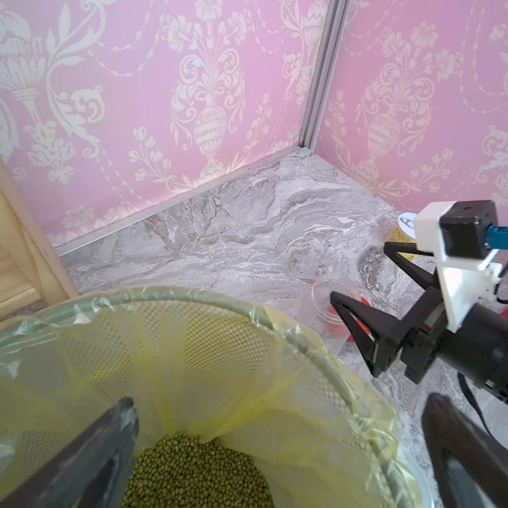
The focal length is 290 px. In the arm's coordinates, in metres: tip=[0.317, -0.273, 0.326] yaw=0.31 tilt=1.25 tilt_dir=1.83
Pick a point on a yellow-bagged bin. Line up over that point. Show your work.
Yellow-bagged bin: at (219, 368)
Where the gripper would land: (233, 505)
Gap right in the picture ≈ -0.026 m
Gap up in the picture ≈ 0.054 m
Picture right, in the arm's axes = (cos(yaw), sin(yaw)) = (cos(0.31), sin(0.31)) = (0.952, 0.305)
Picture up, in the arm's axes = (-sin(yaw), cos(yaw)) = (-0.305, 0.952)
Move = gap right · picture right + gap up · picture up = -0.026 · (0.952, 0.305) + 0.054 · (-0.305, 0.952) = (-0.041, 0.043) m
Goal = tip + move = (0.317, -0.273) + (-0.041, 0.043) = (0.276, -0.230) m
Distance to move = √((-0.041)² + 0.043²) = 0.059 m
Lined up before moving (within 0.02 m)? 0.059 ≥ 0.02, so no
